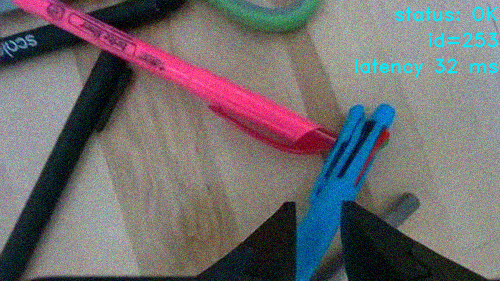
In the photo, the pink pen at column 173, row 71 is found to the left of the gripper.
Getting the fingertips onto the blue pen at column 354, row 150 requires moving 1.5 cm to the right, 1.6 cm up and 2.5 cm forward.
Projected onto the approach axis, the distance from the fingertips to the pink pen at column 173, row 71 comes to 3.3 cm.
